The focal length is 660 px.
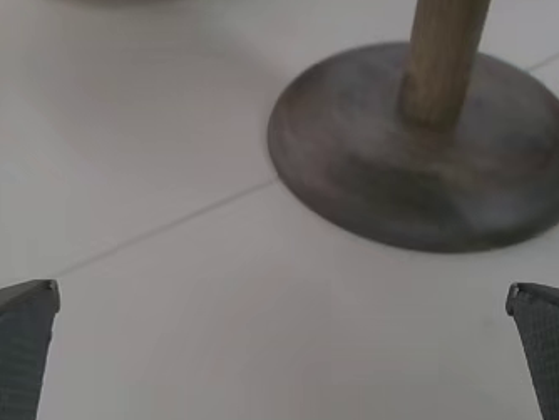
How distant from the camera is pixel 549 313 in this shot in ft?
0.311

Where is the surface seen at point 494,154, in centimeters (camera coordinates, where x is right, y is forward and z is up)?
(9.5, 30.3, 2.4)

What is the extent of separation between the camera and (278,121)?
0.322m

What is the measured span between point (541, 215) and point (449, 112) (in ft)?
0.205

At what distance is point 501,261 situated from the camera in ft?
0.897

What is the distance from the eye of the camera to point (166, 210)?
0.293 metres

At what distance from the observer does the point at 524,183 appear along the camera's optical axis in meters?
0.294

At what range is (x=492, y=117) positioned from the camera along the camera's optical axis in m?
0.322

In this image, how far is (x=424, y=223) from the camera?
11.08 inches

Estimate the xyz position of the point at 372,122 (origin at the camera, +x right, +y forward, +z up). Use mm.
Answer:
(43, 314, 40)

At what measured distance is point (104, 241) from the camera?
0.278m

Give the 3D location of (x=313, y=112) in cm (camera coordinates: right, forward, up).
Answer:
(1.6, 32.2, 4.6)

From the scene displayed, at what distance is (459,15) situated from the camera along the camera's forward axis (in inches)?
10.95
